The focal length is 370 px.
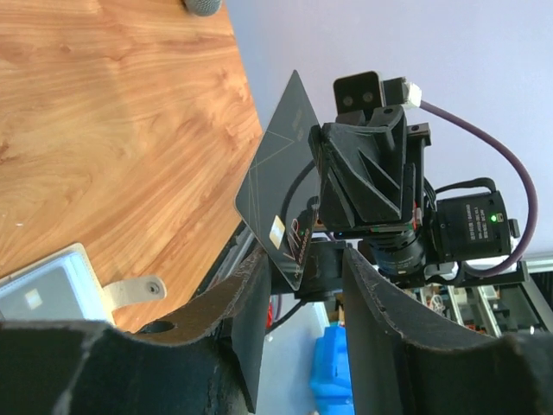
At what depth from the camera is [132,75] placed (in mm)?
385

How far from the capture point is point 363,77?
31.2 centimetres

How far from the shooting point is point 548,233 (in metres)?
0.745

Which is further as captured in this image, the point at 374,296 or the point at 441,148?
the point at 441,148

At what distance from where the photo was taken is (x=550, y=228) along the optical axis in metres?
0.740

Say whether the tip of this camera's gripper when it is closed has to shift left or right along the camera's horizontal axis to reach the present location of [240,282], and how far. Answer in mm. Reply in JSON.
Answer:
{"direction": "left", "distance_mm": 22}

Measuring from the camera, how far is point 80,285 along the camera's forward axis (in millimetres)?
278

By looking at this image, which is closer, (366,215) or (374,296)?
(374,296)

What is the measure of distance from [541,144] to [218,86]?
1.991 ft

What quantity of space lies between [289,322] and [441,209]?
476 millimetres

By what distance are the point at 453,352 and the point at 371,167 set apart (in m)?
0.195

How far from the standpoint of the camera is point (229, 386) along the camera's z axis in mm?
76

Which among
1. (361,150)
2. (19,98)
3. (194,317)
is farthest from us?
(19,98)

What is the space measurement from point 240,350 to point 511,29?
74.1 centimetres

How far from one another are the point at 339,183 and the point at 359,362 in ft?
0.403

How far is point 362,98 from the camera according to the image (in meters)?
0.317

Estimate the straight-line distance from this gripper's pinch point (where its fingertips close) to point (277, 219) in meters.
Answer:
0.019

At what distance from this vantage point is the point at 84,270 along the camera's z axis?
0.925 ft

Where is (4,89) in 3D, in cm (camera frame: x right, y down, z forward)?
(-17.6, -7.7, 25.8)

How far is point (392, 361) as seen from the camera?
6.6 centimetres

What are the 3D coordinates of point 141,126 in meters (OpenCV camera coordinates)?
(-0.133, -0.080, 0.384)

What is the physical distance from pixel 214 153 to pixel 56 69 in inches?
9.69

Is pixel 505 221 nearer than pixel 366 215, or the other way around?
pixel 366 215

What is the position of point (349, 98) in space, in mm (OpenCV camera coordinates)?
(64, -95, 321)

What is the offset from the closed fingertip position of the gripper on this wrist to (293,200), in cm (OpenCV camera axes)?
(-0.5, -2.2, 0.8)

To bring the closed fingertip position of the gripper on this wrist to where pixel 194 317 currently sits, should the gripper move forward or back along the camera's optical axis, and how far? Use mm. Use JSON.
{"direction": "back", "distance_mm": 68}

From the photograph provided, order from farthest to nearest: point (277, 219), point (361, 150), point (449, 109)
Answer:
1. point (449, 109)
2. point (361, 150)
3. point (277, 219)
